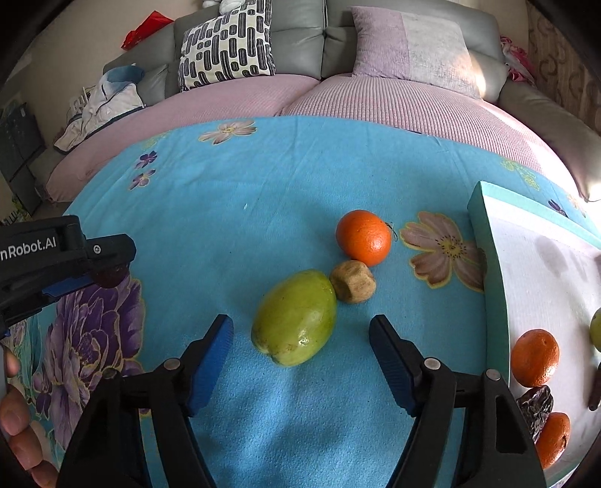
In this photo, the way the teal-rimmed white tray seen at [488, 270] must go, left or right, to reach the green mango seen at [295, 319] is left.
compared to the date seen at [110, 277], the teal-rimmed white tray seen at [488, 270] is more to the right in this shot.
Considering only the image's vertical axis, the way the green mango seen at [295, 319] lies from the orange seen at [363, 237] is down.
